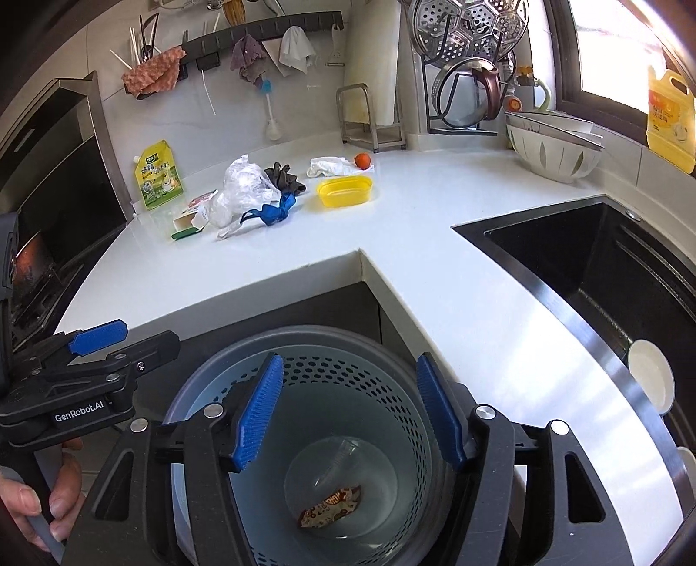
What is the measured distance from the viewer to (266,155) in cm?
64.5

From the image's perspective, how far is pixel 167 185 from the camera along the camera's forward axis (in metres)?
0.56

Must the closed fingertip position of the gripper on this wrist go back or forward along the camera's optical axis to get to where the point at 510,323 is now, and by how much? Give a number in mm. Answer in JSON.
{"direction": "forward", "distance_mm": 23}

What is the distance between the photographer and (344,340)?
24.5 cm

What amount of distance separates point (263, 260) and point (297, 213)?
0.333 feet

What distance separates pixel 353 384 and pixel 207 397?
16.6 centimetres

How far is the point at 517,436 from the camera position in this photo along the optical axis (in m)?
0.07

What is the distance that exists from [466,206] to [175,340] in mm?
314

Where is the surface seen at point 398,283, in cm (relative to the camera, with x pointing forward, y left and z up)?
(19.5, -3.6, 1.0)

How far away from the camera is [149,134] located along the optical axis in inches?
18.77

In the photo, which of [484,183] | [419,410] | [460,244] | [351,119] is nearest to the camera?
[419,410]

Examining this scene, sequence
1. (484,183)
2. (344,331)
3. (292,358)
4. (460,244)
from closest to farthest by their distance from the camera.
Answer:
(460,244) < (344,331) < (292,358) < (484,183)

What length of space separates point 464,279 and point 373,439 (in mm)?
293

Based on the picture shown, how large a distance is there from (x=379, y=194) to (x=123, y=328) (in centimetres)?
32.9

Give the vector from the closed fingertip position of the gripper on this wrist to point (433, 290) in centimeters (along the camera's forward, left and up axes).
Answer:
(5.6, -5.9, 4.1)

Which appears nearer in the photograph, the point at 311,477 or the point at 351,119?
the point at 311,477

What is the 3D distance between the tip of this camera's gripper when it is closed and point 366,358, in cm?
11.5

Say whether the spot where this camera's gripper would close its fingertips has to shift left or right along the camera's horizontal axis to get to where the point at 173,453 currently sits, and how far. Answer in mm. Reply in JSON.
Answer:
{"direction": "left", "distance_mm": 56}

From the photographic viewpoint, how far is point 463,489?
56mm

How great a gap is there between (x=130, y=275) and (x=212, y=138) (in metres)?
0.49

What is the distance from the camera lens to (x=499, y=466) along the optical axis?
5.2 centimetres

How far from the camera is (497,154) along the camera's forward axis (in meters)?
0.49

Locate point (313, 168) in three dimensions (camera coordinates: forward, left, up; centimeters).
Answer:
(42.8, 6.3, 22.5)

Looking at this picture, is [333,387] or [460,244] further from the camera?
[333,387]

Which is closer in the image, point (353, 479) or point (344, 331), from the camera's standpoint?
point (344, 331)

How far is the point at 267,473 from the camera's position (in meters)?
0.34

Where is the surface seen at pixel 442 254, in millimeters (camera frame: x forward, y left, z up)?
(215, -78, 36)
